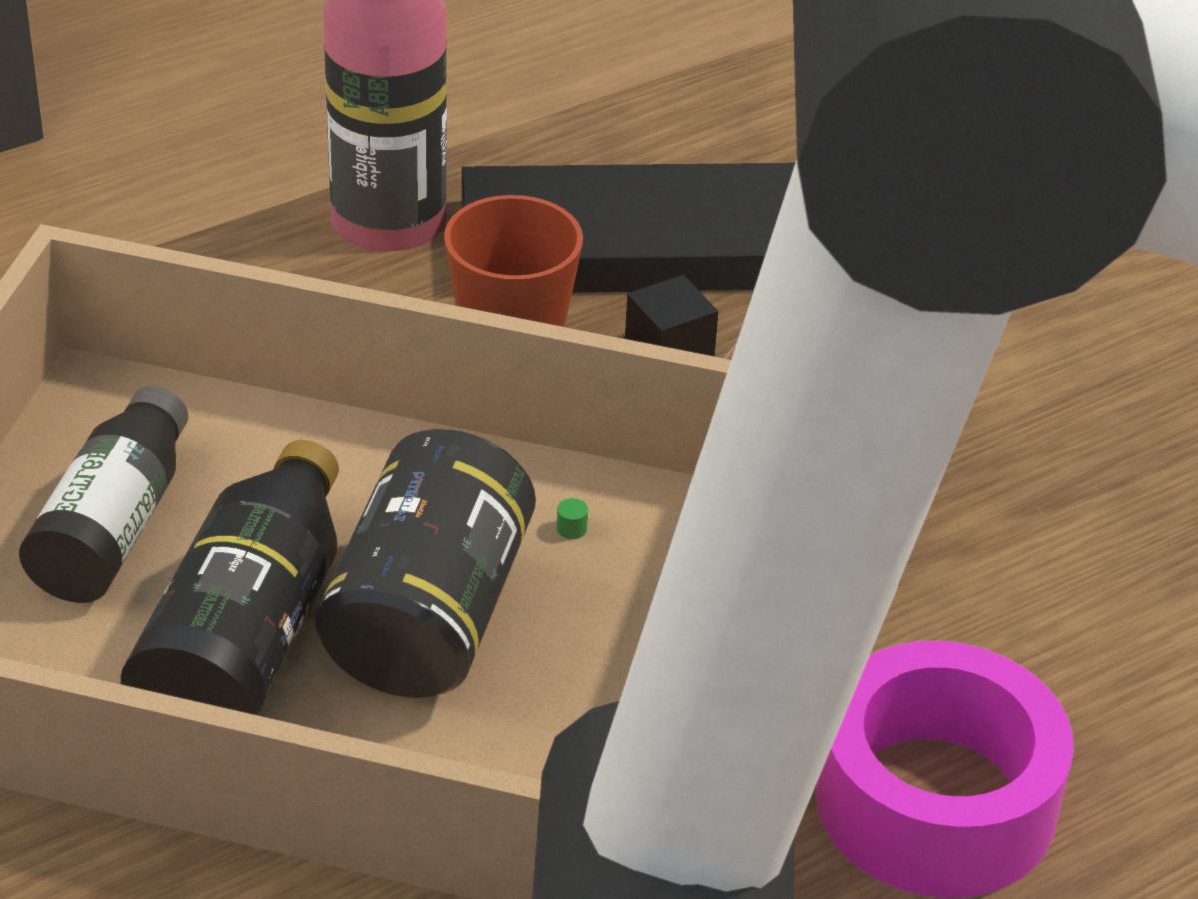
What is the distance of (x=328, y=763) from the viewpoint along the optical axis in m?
1.088

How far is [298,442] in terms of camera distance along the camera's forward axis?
126.5 cm

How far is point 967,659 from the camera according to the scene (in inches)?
46.21

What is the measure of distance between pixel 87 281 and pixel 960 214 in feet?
2.537

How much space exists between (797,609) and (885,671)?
394 millimetres

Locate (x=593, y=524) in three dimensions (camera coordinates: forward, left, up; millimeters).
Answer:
(1296, 3, -38)

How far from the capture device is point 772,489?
756 millimetres

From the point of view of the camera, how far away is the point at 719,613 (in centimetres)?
79.4

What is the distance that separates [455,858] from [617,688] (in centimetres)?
14.2

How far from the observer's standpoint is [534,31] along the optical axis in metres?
2.798

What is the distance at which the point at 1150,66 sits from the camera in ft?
2.145

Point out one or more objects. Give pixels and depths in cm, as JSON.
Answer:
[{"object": "cup", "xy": [514, 250], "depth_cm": 138.4}, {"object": "bottle", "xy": [243, 587], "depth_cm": 116.8}]

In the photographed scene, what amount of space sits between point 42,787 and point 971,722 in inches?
16.53

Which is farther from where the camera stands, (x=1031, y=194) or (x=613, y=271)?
(x=613, y=271)

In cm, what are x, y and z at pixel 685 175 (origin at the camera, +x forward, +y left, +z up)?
(148.3, -4.9, 15.7)

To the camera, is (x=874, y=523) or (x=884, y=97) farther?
(x=874, y=523)

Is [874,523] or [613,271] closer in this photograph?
[874,523]

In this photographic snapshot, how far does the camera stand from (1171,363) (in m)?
1.413
